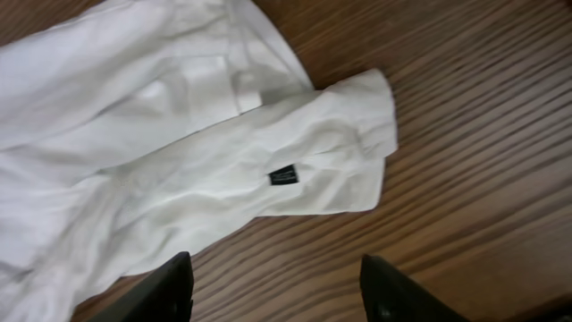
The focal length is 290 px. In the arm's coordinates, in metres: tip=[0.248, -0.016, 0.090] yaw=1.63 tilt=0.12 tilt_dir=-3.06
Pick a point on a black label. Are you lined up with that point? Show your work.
Black label: pixel (282, 177)
Spot straight below the gripper: (284, 179)
Error right in the picture ≈ -0.001 m
Error up in the picture ≈ 0.001 m
Picture right, in the arm's axes = (cos(yaw), sin(yaw)) = (cos(1.63), sin(1.63)) = (-0.059, 0.998)
Picture up, in the arm's axes = (-sin(yaw), cos(yaw)) = (-0.998, -0.059)
Move = error right × picture right + error up × picture up = -0.001 × (-0.059, 0.998) + 0.001 × (-0.998, -0.059) = (-0.001, -0.001) m
Goal = tip + move = (0.248, -0.016) + (-0.001, -0.001) = (0.247, -0.017) m
Length of the move = √((-0.001)² + (-0.001)²) = 0.001 m
Lined up (within 0.02 m)? 0.001 < 0.02, so yes
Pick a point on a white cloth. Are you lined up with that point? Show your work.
White cloth: pixel (139, 156)
Spot straight below the gripper: (284, 179)
Error right in the picture ≈ -0.085 m
Error up in the picture ≈ 0.011 m
Picture right, in the arm's axes = (cos(yaw), sin(yaw)) = (cos(1.63), sin(1.63)) = (-0.059, 0.998)
Picture up, in the arm's axes = (-sin(yaw), cos(yaw)) = (-0.998, -0.059)
Move = error right × picture right + error up × picture up = -0.085 × (-0.059, 0.998) + 0.011 × (-0.998, -0.059) = (-0.006, -0.085) m
Goal = tip + move = (0.248, -0.016) + (-0.006, -0.085) = (0.242, -0.101) m
Length of the move = √((-0.006)² + (-0.085)²) = 0.085 m
Lined up (within 0.02 m)? 0.085 ≥ 0.02, so no
